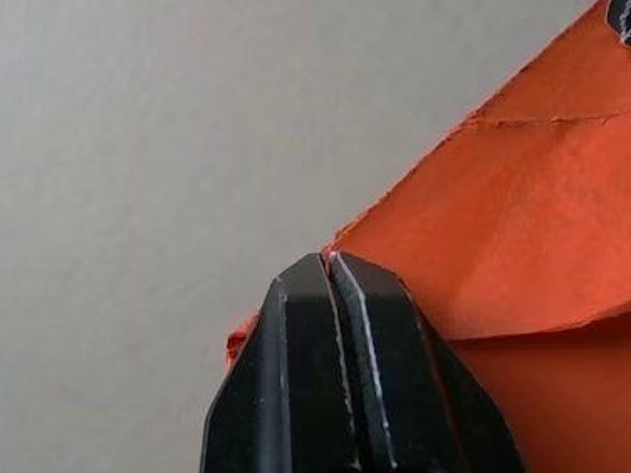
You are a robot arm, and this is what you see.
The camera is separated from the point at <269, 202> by 11 cm.
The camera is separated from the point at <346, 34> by 12 cm.
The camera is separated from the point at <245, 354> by 7 cm.
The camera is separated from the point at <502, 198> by 10 cm.
